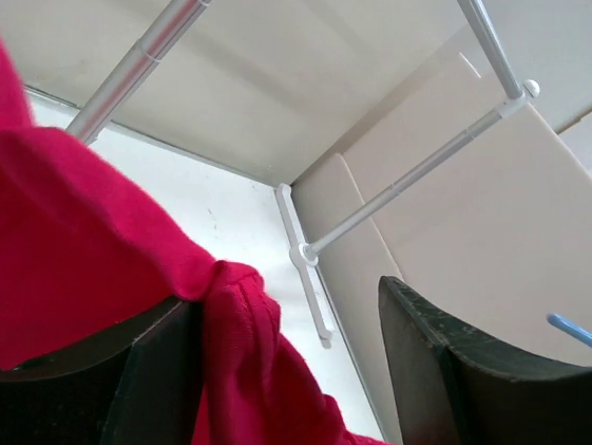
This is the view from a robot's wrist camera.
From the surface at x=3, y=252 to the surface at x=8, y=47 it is 20.7 in.
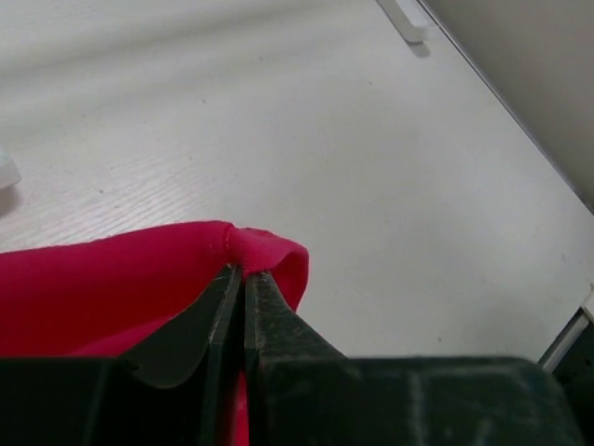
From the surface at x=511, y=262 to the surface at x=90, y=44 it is 17.1 in.
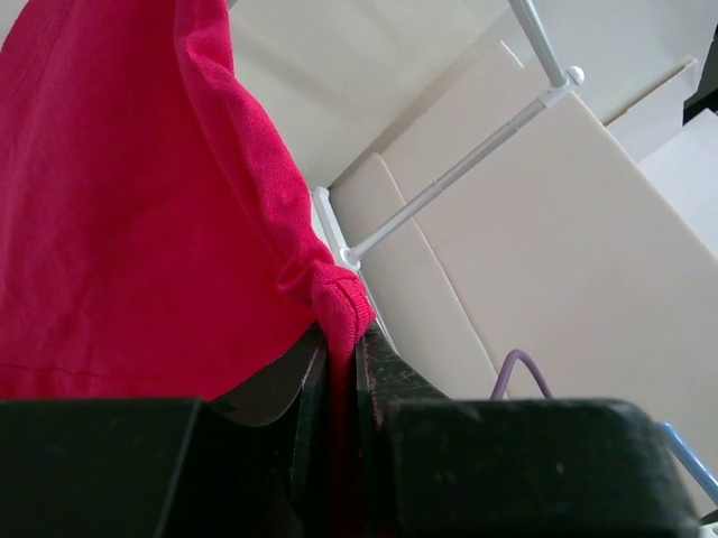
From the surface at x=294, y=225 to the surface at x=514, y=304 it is 28.7 in.
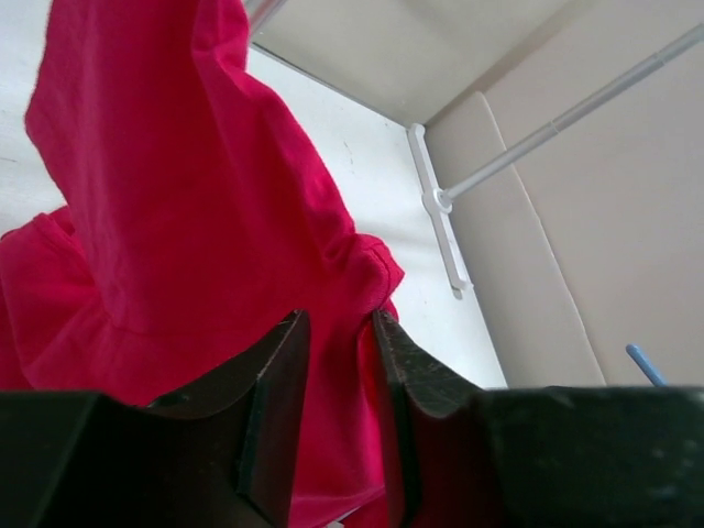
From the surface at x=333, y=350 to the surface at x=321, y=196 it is 2.1 in.
